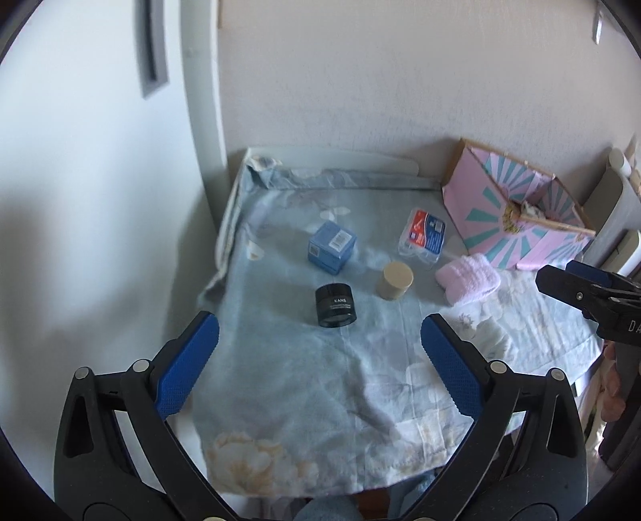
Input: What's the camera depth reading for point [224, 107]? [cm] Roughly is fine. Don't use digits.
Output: twenty-seven centimetres
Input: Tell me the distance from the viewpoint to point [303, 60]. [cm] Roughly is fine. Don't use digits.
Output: twenty-four centimetres
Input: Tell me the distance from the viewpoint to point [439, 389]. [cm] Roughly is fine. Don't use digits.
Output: twenty centimetres
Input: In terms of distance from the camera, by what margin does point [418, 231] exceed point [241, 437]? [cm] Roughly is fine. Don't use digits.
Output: thirteen centimetres
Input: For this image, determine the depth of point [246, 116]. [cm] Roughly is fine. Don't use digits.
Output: twenty-nine centimetres
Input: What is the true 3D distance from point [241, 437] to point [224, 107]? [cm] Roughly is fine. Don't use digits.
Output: thirty-eight centimetres
